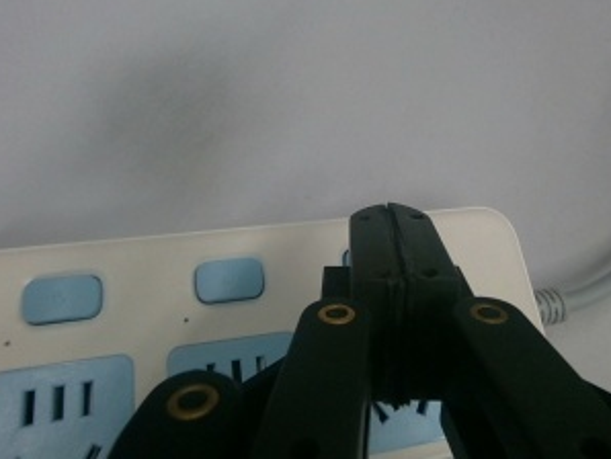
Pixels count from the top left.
[request] How wide do my fingers need to spread to hold the blue switch, in millimeters? Return JSON.
[reply] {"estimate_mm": 12}
[request] What distance is the power strip from the camera at, in millimeters? Return JSON.
[reply] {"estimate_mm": 124}
[request] What is the length of the blue switch at its widest or tallest, whichever is longer, in millimeters? Return JSON.
[reply] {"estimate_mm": 19}
